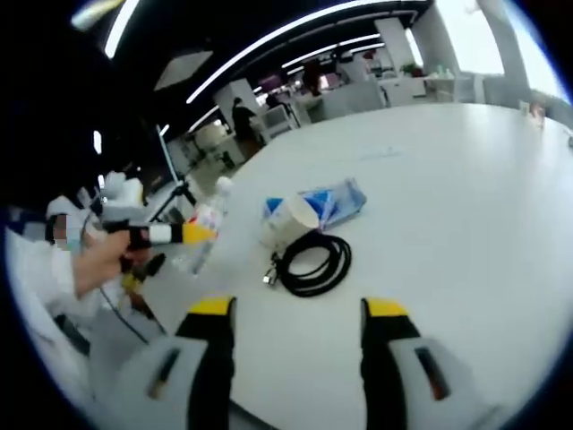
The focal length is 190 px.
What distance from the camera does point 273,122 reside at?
2704mm

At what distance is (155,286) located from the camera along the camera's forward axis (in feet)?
1.384

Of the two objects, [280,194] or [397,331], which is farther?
[280,194]

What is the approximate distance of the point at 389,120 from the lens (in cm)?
63.9

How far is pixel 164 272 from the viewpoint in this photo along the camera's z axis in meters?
0.456

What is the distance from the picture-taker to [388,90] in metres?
2.065

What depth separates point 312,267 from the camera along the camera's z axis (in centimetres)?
27.4

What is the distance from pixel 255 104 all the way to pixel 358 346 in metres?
6.533

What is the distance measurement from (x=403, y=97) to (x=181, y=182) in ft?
9.951

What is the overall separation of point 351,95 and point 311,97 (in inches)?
19.48

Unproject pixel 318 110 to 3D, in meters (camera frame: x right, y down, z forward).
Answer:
(0.215, -0.989, 1.530)

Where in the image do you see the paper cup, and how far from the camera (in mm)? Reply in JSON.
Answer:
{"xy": [291, 218], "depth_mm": 257}

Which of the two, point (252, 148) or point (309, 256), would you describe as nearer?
point (309, 256)

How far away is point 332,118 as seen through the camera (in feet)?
4.706

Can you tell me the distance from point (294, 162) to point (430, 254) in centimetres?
54.3

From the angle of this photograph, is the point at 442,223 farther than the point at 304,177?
No

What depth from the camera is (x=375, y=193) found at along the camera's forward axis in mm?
339

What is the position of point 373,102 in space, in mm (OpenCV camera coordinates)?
(549, -800, 1046)
